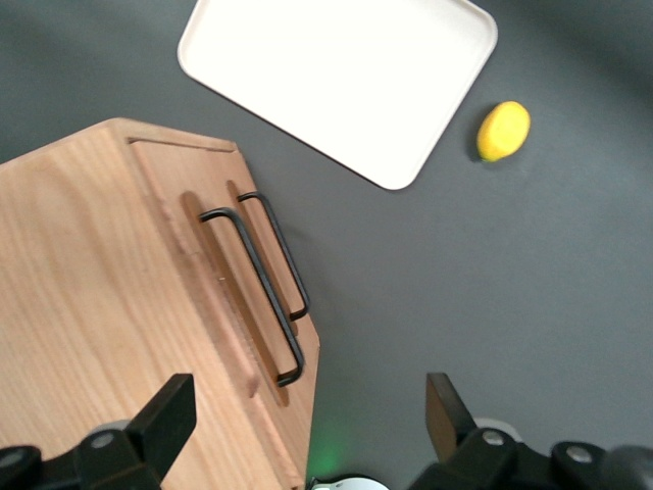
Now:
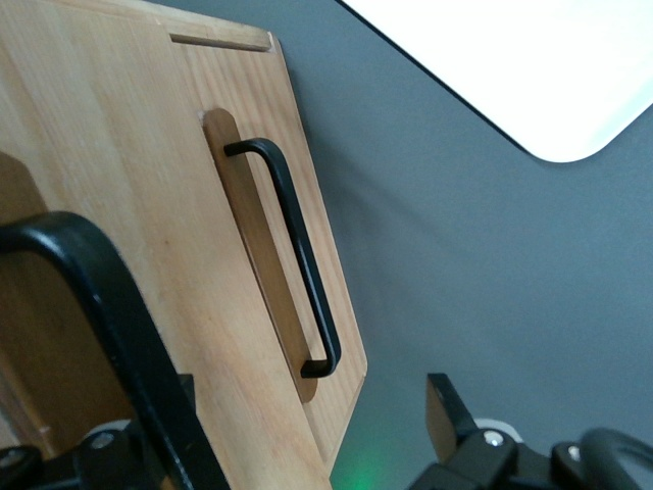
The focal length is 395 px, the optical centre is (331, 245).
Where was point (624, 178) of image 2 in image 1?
[428, 192]
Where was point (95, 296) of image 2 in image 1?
moved
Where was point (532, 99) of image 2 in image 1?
[377, 161]
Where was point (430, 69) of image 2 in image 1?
[324, 153]
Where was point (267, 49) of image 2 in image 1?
[231, 151]
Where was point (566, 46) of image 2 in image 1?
[386, 136]
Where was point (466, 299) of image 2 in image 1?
[371, 277]
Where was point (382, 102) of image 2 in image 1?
[301, 172]
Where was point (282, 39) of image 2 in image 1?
[239, 145]
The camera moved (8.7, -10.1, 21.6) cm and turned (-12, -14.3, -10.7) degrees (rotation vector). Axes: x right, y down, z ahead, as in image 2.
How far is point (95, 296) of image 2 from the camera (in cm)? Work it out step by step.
Same point in image 1: it moved, so can't triangulate
Estimated depth ≈ 9.2 cm
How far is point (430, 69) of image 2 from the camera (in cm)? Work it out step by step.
Same point in image 1: (324, 153)
Lens distortion: small
With the camera's turn undone = (324, 153) rotated by (12, 14.3, 10.7) degrees = (455, 65)
Disparity in x = 455 − 430 = 25 px
Pixels from centre = 455 − 331 = 124 px
Depth = (focal length × move right − pixels from centre × move ahead) / disparity = (395 × 8.7 − 124 × 21.6) / 25 = (3436.5 − 2678.4) / 25 = 758.1 / 25 = 30.3 cm
